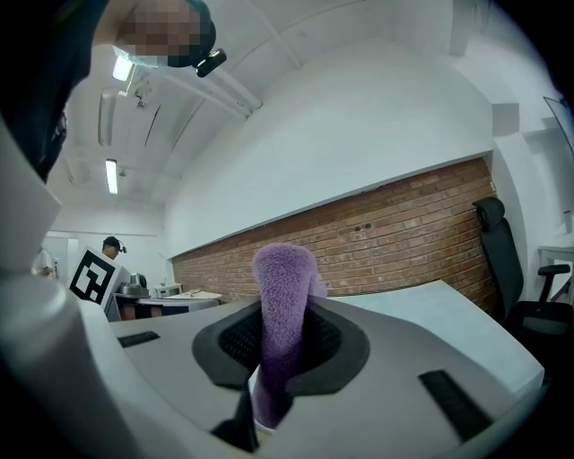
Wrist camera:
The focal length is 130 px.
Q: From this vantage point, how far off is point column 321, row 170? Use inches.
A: 33.3
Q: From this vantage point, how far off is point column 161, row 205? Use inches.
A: 118.9
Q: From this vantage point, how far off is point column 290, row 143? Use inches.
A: 38.9
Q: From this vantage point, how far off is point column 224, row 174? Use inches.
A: 56.6
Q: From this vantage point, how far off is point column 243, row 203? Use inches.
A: 48.1
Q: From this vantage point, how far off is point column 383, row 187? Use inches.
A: 29.9
